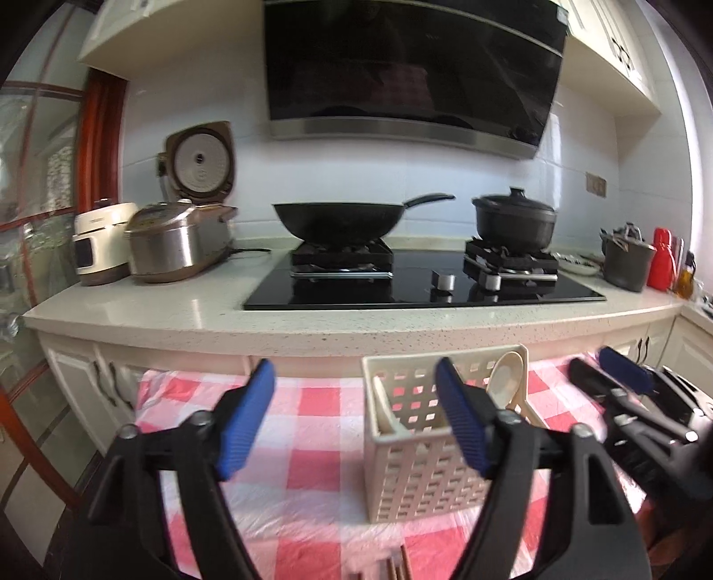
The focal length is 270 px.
Estimate the distance from the camera to pixel (x=428, y=467). Measure in centimeters. 15.2cm.
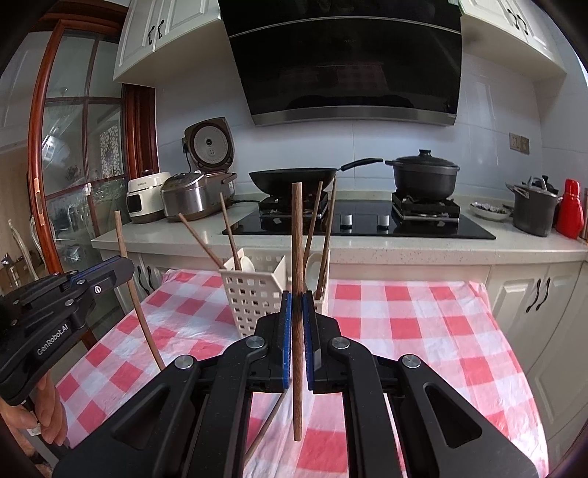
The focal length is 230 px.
Estimate the distance from the camera to pixel (x=324, y=281). Measure in centimeters. 33.6cm.
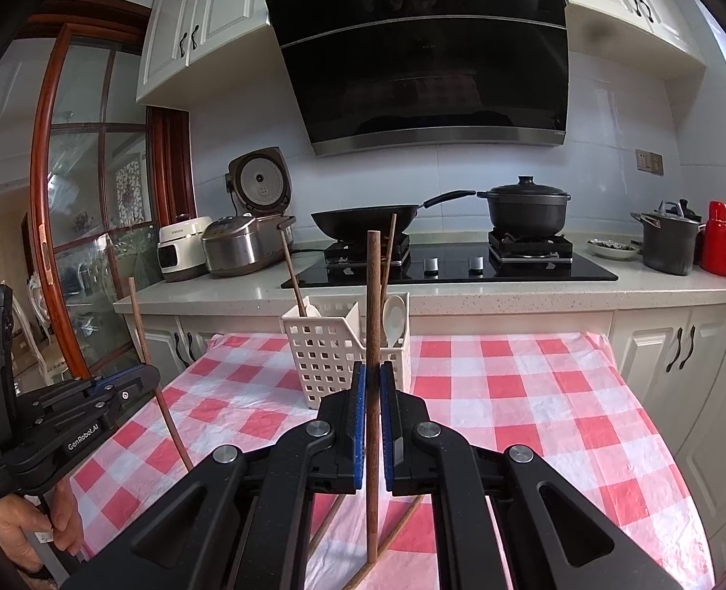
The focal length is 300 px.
Estimate the distance from the camera to pixel (x=191, y=127). Measure in centimeters. 117.7cm.
